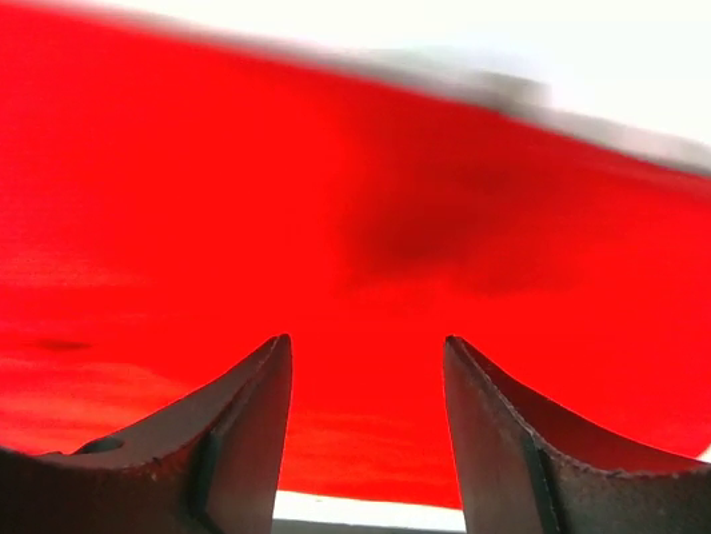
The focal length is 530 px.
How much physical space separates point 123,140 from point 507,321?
125 millimetres

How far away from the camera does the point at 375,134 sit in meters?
0.129

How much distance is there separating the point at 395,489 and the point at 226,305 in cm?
15.5

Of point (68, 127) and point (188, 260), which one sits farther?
point (188, 260)

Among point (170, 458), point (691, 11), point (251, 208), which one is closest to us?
point (170, 458)

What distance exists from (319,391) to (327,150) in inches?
4.42

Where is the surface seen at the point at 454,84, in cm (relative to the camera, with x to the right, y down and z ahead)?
(2.2, -4.1, 11.9)

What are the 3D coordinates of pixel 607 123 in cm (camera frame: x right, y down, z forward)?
(5.9, -3.3, 12.1)

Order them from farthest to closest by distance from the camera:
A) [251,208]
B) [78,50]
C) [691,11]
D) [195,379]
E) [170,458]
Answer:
[195,379] > [251,208] > [78,50] > [691,11] > [170,458]

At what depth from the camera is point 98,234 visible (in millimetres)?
163

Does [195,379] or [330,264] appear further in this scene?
[195,379]

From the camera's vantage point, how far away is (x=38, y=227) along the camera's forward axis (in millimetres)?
165

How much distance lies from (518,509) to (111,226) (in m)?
0.137

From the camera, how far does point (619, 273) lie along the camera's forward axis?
0.494 ft

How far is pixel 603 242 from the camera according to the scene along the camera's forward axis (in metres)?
0.144

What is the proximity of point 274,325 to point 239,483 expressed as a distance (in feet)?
0.305

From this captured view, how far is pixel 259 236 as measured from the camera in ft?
0.510

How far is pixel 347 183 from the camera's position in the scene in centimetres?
14.1

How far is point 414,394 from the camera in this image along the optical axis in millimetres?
205

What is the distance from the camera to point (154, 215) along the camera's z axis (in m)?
0.154

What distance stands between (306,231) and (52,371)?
14.9 cm

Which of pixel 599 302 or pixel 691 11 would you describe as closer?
pixel 691 11

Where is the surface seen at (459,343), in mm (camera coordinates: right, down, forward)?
(27, 20, 135)
